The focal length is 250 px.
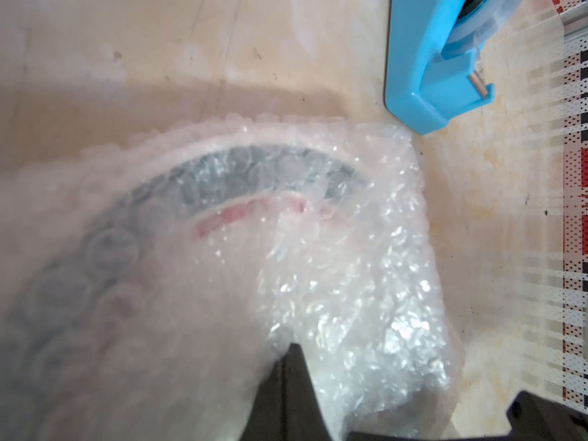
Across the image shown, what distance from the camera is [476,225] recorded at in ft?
0.769

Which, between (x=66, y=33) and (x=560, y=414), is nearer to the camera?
(x=66, y=33)

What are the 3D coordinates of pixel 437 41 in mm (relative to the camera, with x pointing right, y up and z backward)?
(80, 94, -142)

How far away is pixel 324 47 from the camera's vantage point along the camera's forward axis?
120 mm

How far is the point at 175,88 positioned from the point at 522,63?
42.9cm

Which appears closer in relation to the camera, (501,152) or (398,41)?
(398,41)

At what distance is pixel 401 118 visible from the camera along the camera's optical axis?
6.21 inches

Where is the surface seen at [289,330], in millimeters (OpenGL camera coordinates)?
(-2, -40, -96)

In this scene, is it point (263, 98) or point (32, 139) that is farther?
point (263, 98)

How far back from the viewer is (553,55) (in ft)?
1.412

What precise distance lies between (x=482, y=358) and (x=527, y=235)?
18.4cm

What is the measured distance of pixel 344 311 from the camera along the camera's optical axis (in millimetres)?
108

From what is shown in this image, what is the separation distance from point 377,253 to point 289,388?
6.5 cm

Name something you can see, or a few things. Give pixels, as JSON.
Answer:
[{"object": "crumpled wrap", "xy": [346, 267]}]

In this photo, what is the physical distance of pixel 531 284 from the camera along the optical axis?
1.104ft

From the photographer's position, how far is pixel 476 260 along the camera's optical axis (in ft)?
0.765

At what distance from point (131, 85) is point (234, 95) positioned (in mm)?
34

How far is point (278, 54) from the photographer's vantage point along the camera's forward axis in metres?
0.104
